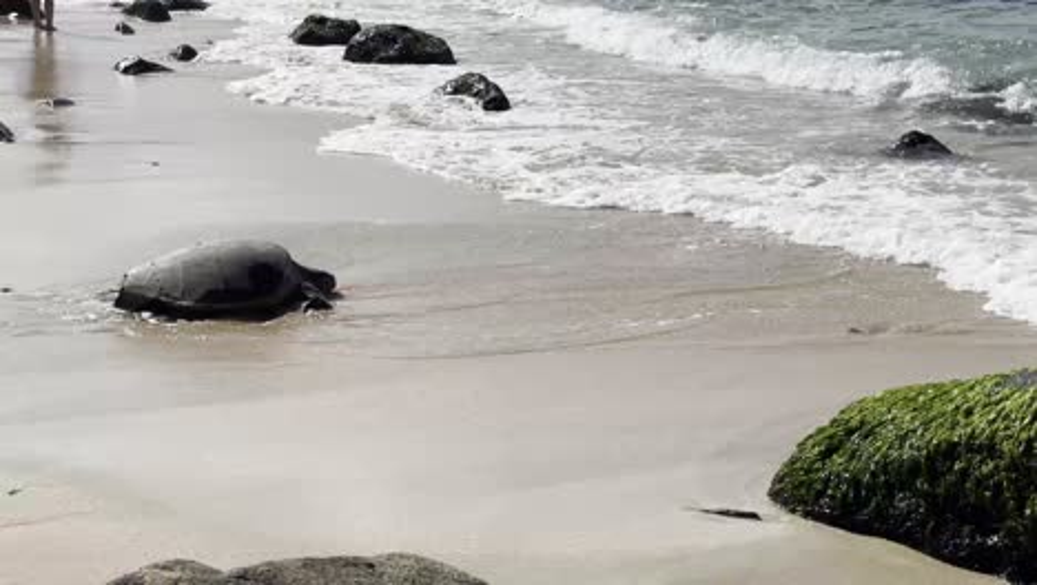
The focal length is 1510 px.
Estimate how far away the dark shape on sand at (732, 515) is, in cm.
456.6
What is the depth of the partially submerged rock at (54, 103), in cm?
1317.6
